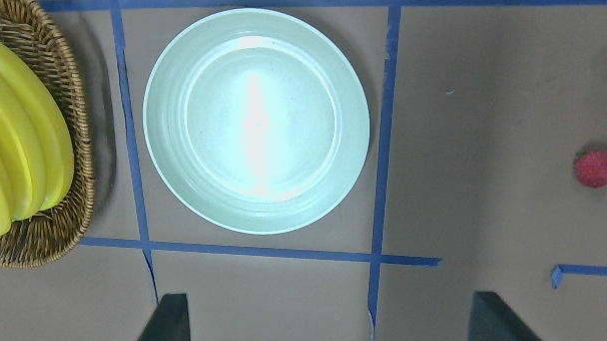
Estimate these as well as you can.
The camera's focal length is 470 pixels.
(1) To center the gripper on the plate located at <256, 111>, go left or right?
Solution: left
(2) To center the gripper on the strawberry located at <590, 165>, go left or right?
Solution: right
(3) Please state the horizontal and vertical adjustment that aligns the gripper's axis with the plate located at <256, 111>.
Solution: 5.0 cm to the left and 5.4 cm up
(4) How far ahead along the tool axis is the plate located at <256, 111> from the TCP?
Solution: about 27.0 cm
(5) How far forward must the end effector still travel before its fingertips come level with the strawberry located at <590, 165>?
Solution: about 23.3 cm
